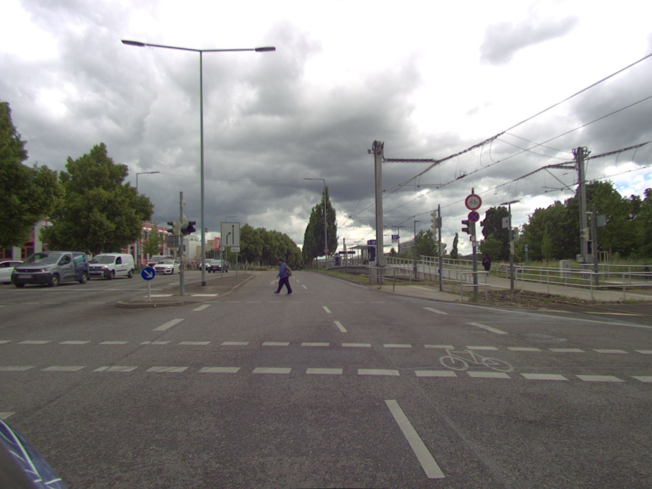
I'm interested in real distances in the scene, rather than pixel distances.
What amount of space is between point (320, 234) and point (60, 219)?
27.5 m

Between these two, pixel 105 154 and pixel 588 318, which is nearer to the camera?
pixel 588 318

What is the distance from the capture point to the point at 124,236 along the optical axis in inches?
1545

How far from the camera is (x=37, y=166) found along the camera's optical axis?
26977mm

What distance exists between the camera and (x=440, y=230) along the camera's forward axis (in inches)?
740

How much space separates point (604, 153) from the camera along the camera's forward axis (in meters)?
20.0

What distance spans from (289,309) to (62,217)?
38135 mm

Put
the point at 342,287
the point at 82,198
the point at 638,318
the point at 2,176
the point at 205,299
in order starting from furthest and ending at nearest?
the point at 82,198 > the point at 2,176 > the point at 342,287 > the point at 205,299 > the point at 638,318

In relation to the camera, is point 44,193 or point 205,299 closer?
point 205,299

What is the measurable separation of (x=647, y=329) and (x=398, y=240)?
36515mm

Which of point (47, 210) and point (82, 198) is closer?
point (47, 210)

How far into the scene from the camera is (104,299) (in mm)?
15341

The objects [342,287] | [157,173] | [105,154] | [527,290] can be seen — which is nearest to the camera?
[527,290]

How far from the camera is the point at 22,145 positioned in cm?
2881

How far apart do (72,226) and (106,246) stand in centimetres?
435

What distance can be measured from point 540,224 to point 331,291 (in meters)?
43.1

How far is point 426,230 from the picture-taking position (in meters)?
73.3

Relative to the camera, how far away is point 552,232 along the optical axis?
1965 inches

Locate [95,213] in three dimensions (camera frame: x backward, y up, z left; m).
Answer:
(-37.14, 2.68, 20.46)

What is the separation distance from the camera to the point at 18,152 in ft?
90.8

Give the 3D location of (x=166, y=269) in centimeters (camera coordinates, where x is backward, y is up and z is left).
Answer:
(-3851, -223, 1481)

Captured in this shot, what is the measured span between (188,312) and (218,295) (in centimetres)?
518

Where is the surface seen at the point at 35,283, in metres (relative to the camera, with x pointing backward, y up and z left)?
(-20.18, -1.80, 13.94)
